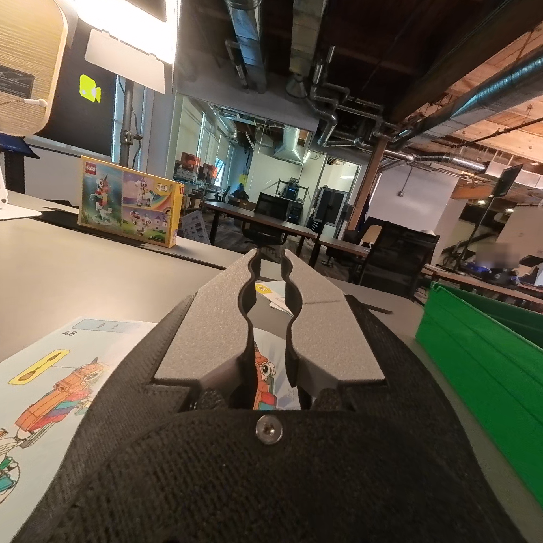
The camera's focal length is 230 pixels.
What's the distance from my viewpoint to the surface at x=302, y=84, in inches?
Depth: 150.6 inches.
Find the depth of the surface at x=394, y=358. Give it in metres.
Its depth is about 0.070 metres.
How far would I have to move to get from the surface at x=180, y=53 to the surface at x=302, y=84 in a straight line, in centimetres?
Around 219.8 centimetres.
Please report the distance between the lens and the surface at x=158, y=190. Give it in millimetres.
Its depth is about 472 millimetres.
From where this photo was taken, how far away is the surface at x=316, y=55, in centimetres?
326.4 centimetres, roughly.
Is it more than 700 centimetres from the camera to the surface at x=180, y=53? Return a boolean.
false
